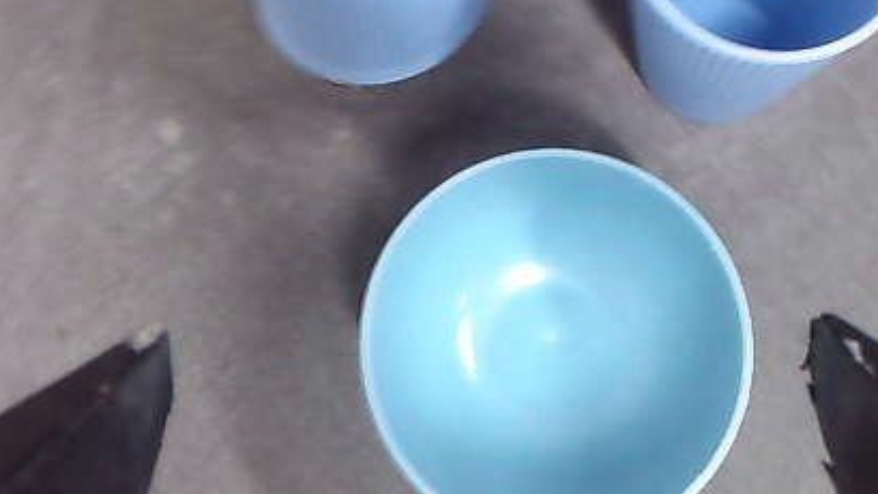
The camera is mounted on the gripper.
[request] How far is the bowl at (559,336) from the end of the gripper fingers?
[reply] 23.3 cm.
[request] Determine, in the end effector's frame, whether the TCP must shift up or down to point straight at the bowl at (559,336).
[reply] Down.
